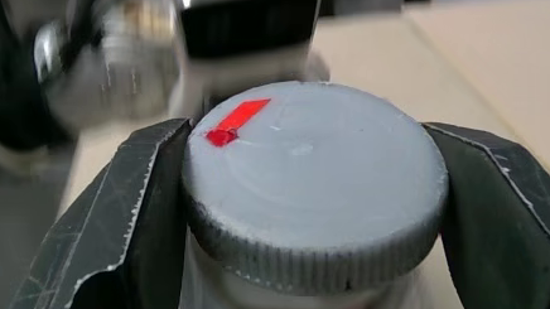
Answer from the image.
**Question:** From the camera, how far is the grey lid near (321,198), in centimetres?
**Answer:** 8.1

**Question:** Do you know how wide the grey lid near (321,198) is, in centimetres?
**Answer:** 4.4

